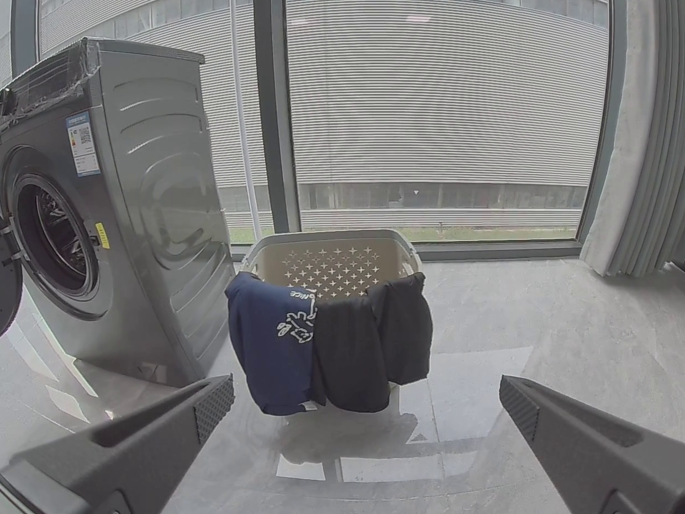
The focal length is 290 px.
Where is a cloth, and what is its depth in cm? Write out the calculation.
Location: (371, 339)
Edge pixels: (314, 357), (431, 335)
Span in the image = √((431 − 314)² + (357 − 335)²) = 119 px
Physical span ≈ 24.0 cm
Distance from the camera = focal length × physical span / span in the image = 290 × 24.0 / 119 = 58.5 cm
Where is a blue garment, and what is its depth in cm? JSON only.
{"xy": [272, 319], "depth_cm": 49.1}
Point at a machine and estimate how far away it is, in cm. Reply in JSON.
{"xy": [121, 295], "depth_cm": 50.6}
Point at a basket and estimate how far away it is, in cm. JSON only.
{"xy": [334, 266], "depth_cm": 77.8}
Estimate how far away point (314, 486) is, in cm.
46.5
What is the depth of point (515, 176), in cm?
119.2
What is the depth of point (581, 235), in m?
1.270
